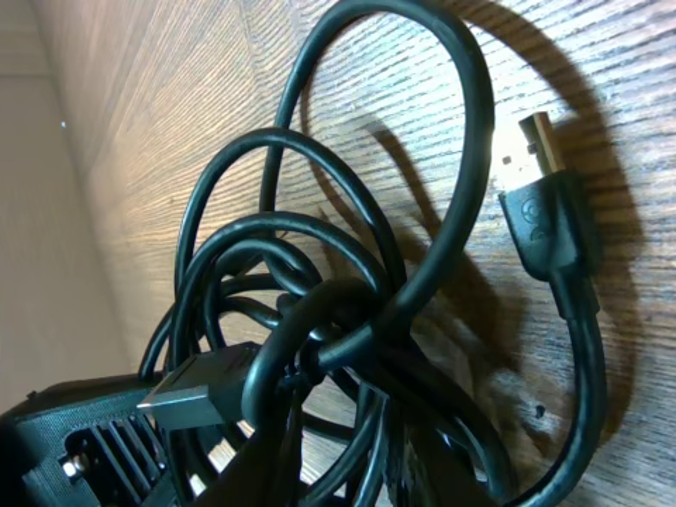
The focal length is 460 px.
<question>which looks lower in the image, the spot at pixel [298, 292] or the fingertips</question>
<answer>the fingertips</answer>
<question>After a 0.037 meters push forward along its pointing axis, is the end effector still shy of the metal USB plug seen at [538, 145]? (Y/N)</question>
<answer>N</answer>
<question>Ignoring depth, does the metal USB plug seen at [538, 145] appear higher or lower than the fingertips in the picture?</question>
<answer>higher</answer>
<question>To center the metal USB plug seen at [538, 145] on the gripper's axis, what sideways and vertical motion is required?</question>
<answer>3.6 centimeters to the right, then 5.4 centimeters up</answer>
